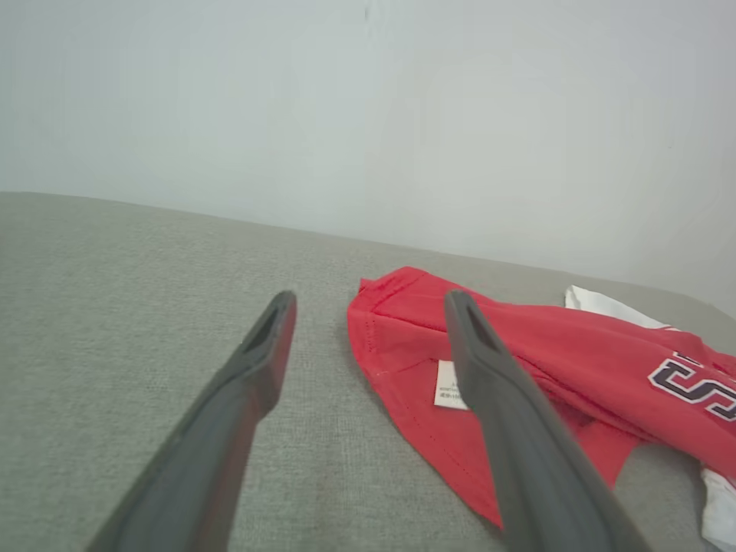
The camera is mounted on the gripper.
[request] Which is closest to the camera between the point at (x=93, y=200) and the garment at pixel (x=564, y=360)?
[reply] Of the point at (x=93, y=200) and the garment at pixel (x=564, y=360), the camera is closer to the garment at pixel (x=564, y=360).
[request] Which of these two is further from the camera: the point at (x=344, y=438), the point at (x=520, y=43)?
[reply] Of the point at (x=344, y=438) and the point at (x=520, y=43), the camera is farther from the point at (x=520, y=43).
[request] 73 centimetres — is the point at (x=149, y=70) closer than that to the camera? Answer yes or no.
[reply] Yes.
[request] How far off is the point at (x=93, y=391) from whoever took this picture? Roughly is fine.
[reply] The range from the camera to the point at (x=93, y=391) is 19 centimetres.
